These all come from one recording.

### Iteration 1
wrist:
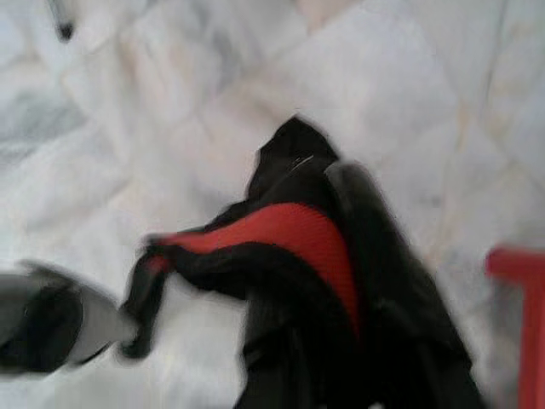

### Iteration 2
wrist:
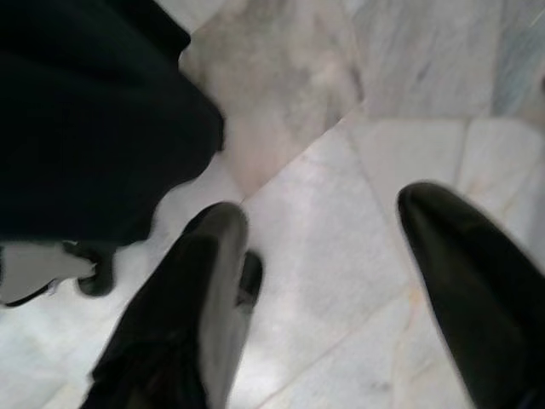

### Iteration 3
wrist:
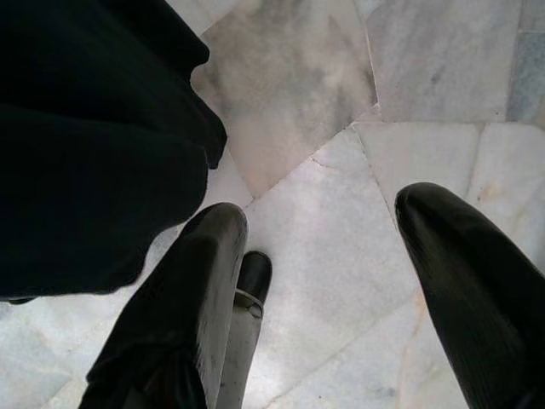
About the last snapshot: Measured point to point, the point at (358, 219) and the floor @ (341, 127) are 0.172 meters apart.
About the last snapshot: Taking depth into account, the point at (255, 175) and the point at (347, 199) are 0.176 meters apart.
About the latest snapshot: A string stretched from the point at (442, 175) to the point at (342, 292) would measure 0.284 meters.
